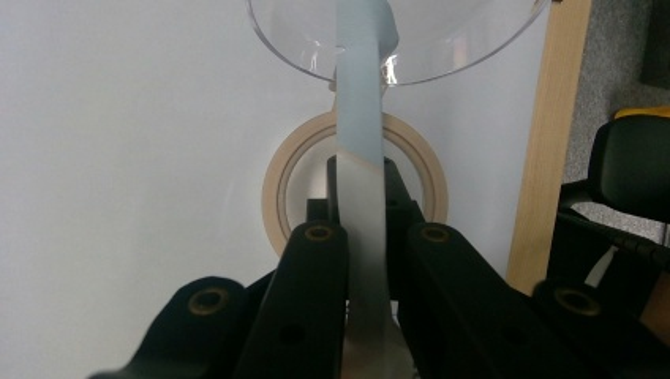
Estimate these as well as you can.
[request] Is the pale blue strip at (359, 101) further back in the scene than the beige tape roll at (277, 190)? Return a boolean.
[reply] False
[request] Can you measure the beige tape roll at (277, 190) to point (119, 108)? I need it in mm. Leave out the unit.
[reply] 153
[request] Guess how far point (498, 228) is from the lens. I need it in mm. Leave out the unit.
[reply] 251
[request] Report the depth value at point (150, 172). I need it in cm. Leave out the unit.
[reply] 22.4
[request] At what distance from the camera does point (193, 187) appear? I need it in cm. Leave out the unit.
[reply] 22.7
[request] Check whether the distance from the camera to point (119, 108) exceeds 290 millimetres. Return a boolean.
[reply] False
